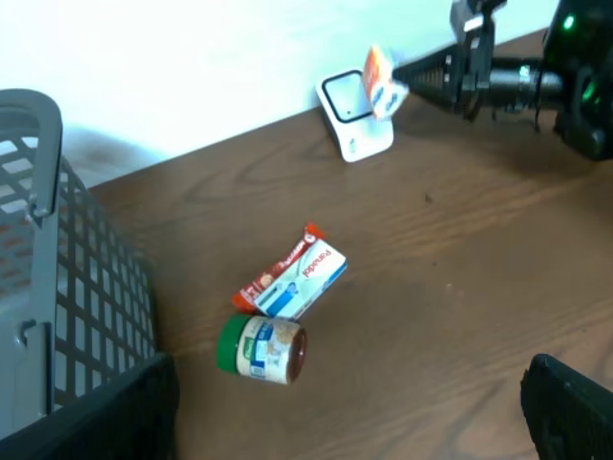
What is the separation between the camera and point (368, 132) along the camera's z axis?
2.061 feet

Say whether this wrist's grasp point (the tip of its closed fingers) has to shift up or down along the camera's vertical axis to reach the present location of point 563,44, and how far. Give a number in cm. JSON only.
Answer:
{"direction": "up", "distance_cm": 21.4}

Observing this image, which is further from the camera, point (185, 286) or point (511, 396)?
point (185, 286)

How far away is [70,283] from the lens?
33.8cm

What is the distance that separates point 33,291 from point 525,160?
0.627 meters

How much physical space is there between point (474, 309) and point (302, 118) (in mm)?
438

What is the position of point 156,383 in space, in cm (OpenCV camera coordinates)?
(-3.2, 3.3, 9.2)

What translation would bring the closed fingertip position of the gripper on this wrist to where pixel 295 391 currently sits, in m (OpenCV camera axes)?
(-0.020, 0.155, 0.392)

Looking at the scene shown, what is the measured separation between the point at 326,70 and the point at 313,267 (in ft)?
1.165

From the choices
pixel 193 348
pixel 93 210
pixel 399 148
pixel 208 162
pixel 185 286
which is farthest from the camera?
pixel 208 162

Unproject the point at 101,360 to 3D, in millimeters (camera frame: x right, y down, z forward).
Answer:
(-166, 107, 353)

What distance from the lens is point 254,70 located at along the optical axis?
660 mm

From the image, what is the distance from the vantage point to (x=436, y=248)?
555mm

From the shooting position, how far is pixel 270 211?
0.637m

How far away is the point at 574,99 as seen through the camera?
39.6 cm

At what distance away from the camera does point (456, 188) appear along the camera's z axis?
1.979 ft

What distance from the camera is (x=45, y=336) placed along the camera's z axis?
27.7cm

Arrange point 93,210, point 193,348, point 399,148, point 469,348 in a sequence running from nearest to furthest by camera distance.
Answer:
point 93,210 < point 469,348 < point 193,348 < point 399,148

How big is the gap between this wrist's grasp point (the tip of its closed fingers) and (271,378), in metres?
0.384

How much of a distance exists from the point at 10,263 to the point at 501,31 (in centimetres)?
86.7

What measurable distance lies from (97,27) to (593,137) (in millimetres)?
594

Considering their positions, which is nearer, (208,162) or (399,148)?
(399,148)

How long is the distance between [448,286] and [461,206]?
0.131m

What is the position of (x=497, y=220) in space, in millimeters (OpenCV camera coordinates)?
(270, -14, 562)

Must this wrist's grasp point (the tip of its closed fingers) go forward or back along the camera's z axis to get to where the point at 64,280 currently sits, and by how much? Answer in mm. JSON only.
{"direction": "forward", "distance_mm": 255}

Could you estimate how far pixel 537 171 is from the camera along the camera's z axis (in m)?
0.595

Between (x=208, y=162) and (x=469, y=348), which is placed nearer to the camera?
(x=469, y=348)
